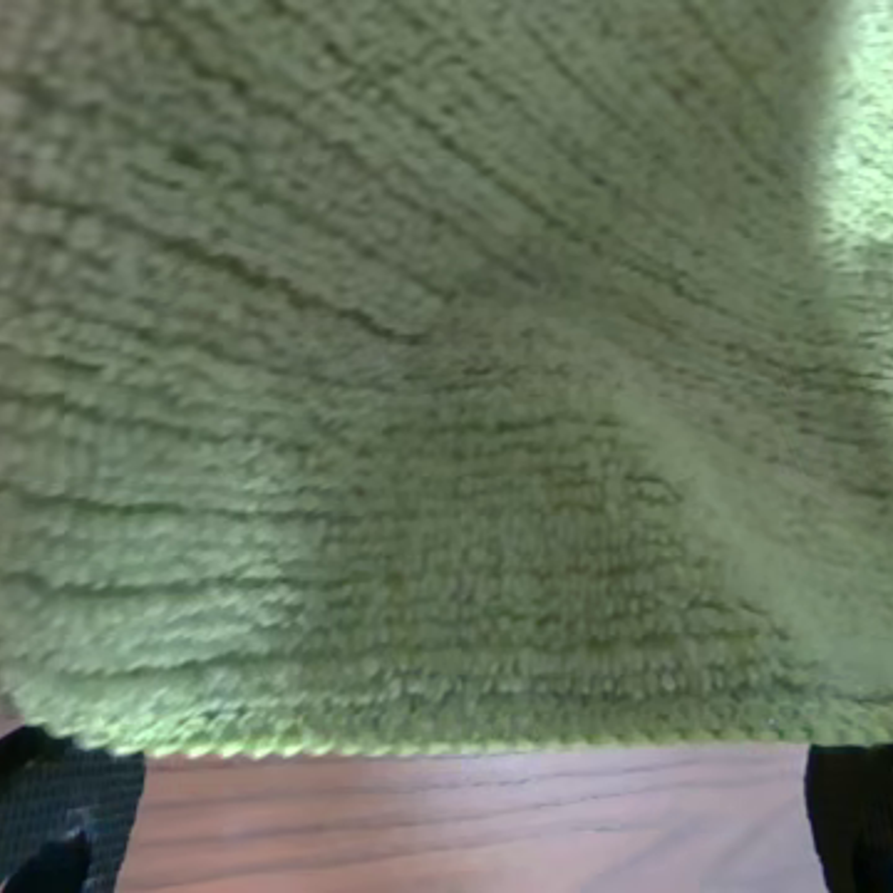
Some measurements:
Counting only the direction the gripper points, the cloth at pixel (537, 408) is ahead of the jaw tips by 1.4 centimeters.
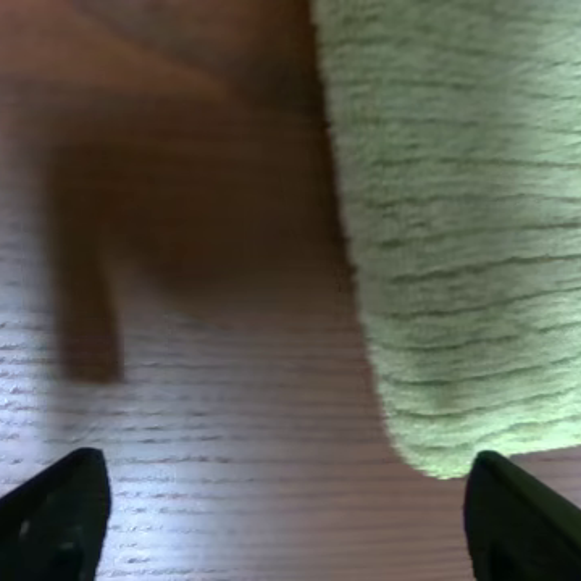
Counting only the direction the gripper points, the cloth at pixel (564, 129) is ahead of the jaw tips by 5.6 centimeters.
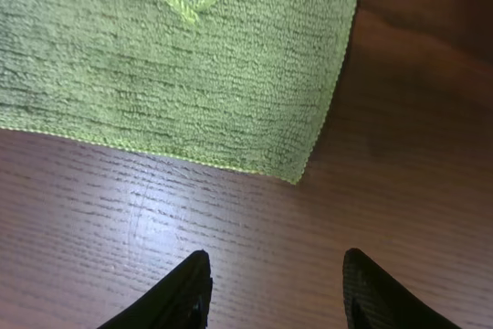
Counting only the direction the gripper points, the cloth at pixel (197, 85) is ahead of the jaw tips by 5.5 centimeters.
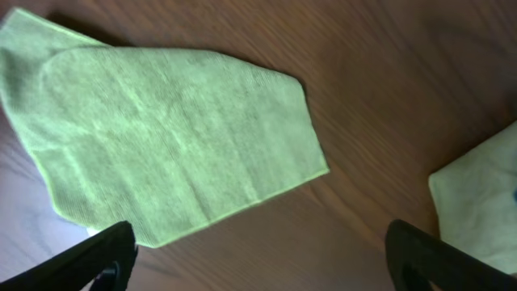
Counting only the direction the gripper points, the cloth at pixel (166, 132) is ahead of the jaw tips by 19.6 centimeters.
